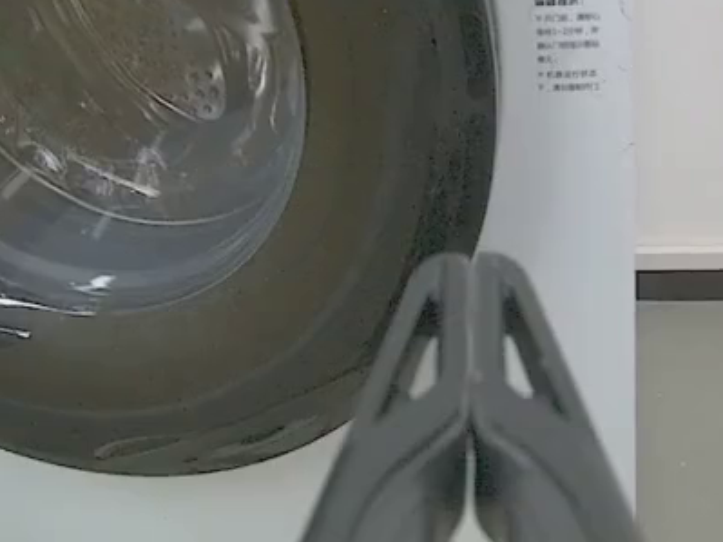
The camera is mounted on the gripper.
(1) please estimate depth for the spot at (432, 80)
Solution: about 394 mm
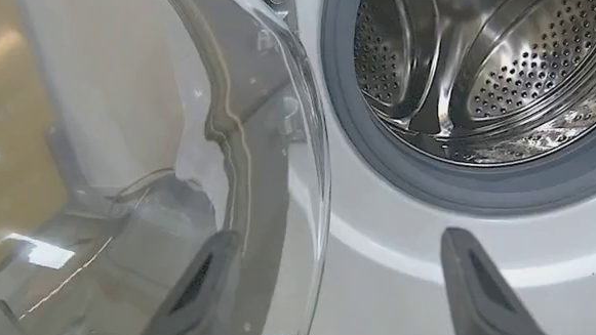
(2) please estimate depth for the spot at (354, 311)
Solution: about 573 mm
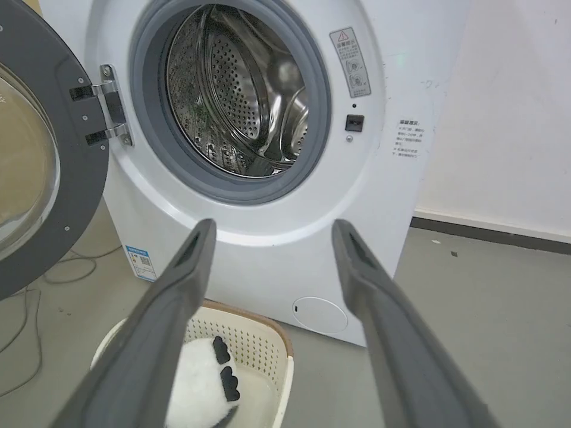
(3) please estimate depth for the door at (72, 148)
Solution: about 450 mm
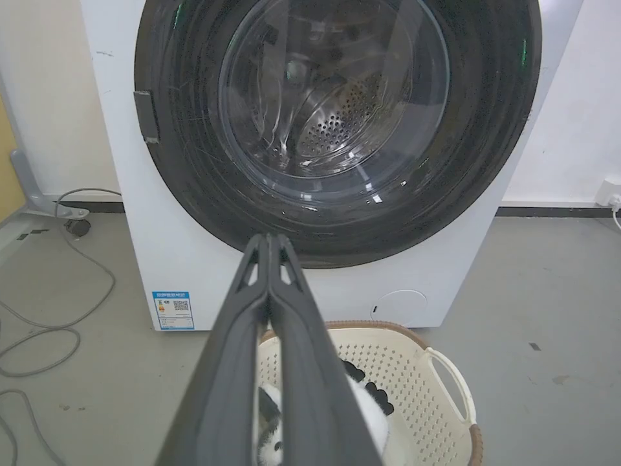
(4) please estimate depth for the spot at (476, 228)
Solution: about 589 mm
